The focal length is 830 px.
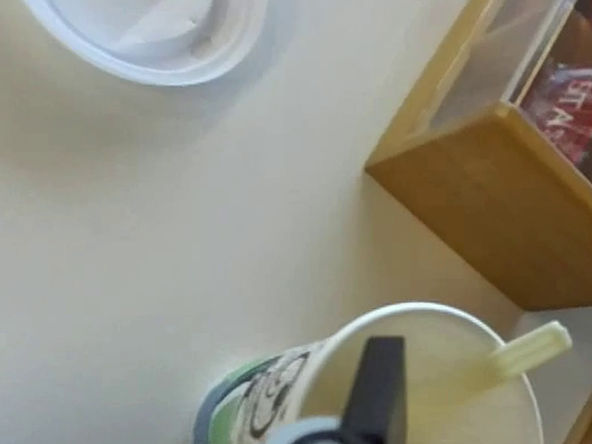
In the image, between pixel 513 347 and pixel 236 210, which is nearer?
pixel 513 347

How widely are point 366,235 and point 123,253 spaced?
0.334ft

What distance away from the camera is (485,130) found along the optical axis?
29.6 cm

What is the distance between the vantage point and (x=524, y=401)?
25.9 cm

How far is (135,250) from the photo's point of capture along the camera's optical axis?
32.2 cm

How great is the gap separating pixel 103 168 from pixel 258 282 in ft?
0.232

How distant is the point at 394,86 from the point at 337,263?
0.088 m

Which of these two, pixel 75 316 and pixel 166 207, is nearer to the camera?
pixel 75 316

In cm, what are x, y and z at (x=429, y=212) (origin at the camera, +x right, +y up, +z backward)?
(5.9, 0.5, -36.6)

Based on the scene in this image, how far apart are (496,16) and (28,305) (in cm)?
23.0

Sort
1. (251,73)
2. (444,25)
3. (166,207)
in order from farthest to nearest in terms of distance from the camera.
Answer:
1. (444,25)
2. (251,73)
3. (166,207)

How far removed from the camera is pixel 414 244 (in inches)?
14.78

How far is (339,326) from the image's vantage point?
0.353 metres

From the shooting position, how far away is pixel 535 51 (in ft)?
1.012

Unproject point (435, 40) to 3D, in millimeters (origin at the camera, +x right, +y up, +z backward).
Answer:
(67, 87, -398)

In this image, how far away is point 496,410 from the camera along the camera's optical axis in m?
0.262

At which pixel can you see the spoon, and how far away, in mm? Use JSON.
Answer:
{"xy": [532, 348], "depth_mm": 249}

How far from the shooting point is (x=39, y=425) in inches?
11.74
